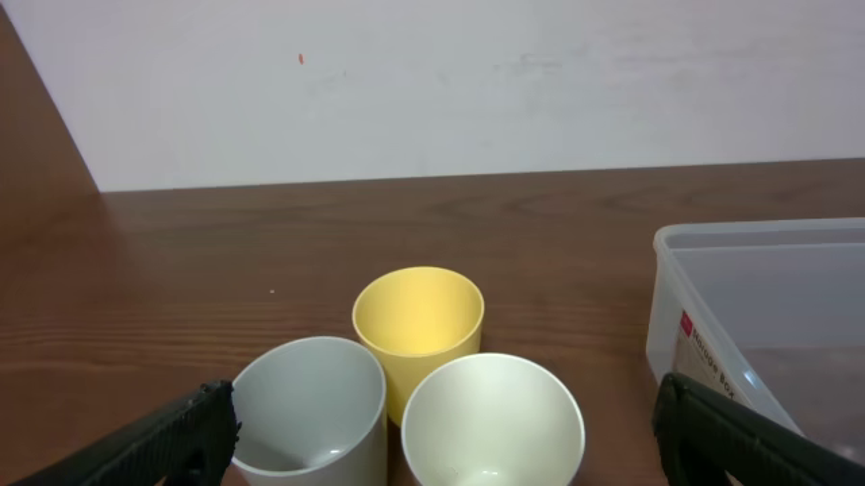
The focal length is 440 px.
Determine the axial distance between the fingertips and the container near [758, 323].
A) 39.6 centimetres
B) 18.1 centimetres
B
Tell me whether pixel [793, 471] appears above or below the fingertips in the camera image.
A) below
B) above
A
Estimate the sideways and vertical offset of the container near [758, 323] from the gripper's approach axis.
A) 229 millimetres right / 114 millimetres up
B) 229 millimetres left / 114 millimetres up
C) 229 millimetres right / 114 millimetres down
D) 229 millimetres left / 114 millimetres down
C
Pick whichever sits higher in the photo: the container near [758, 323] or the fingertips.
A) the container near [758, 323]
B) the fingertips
A
